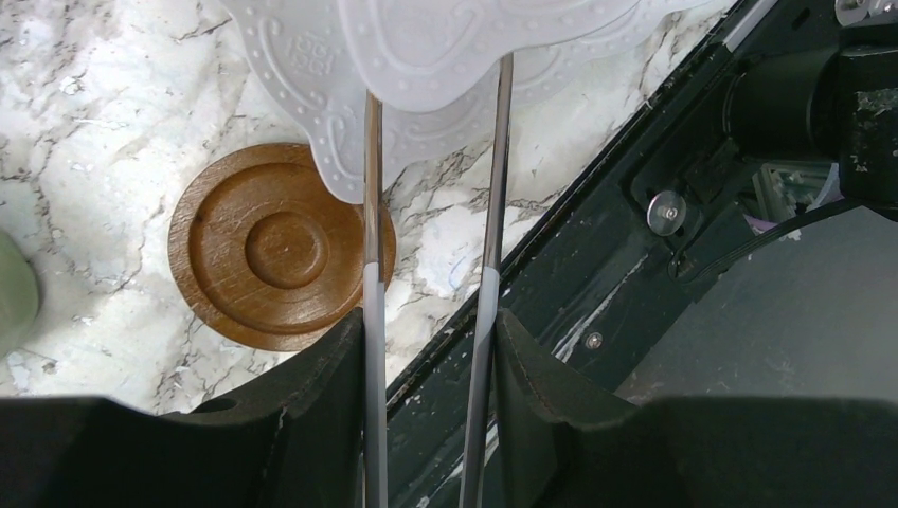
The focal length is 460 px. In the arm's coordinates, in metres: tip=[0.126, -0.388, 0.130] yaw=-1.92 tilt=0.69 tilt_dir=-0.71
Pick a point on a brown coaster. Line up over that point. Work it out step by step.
Brown coaster: pixel (266, 237)
Spot straight below the gripper: (381, 251)
Error right in the image ≈ -0.058 m
Error up in the image ≈ 0.010 m
Image right, in the arm's axes = (cos(yaw), sin(yaw)) = (cos(-1.92), sin(-1.92)) = (-0.342, -0.940)
Image up, in the arm's axes = (-sin(yaw), cos(yaw)) = (0.940, -0.342)
Move = error right × image right + error up × image up = -0.058 × (-0.342, -0.940) + 0.010 × (0.940, -0.342) = (0.029, 0.051) m
Goal = tip + move = (0.126, -0.388) + (0.029, 0.051) = (0.155, -0.337) m
Distance to move = √(0.029² + 0.051²) = 0.059 m
Lined up before moving (within 0.02 m)? 0.059 ≥ 0.02, so no
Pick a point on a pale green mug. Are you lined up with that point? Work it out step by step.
Pale green mug: pixel (23, 311)
Spot straight below the gripper: (381, 251)
Error right in the image ≈ -0.158 m
Error up in the image ≈ -0.016 m
Image right, in the arm's axes = (cos(yaw), sin(yaw)) = (cos(-1.92), sin(-1.92)) = (-0.342, -0.940)
Image up, in the arm's axes = (-sin(yaw), cos(yaw)) = (0.940, -0.342)
Move = error right × image right + error up × image up = -0.158 × (-0.342, -0.940) + (-0.016) × (0.940, -0.342) = (0.039, 0.154) m
Goal = tip + move = (0.126, -0.388) + (0.039, 0.154) = (0.165, -0.234) m
Distance to move = √(0.039² + 0.154²) = 0.159 m
Lined up (within 0.02 m)? 0.159 ≥ 0.02, so no
